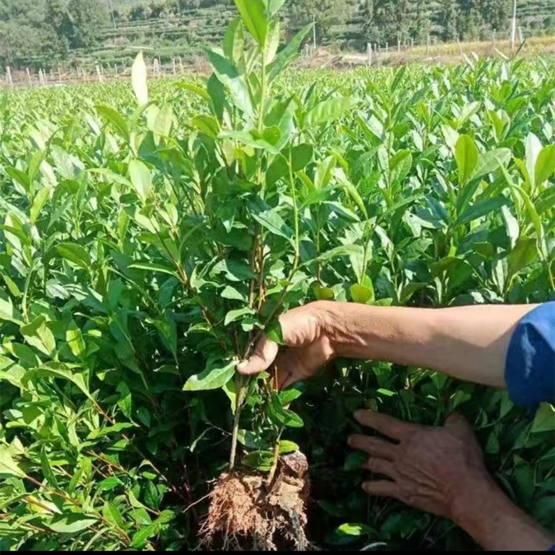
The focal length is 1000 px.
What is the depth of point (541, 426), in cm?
118.4
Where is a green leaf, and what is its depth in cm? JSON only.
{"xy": [60, 374], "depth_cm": 122.7}
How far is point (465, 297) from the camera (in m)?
1.329
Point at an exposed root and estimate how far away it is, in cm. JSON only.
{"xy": [257, 513], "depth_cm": 126.5}
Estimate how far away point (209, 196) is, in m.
1.187
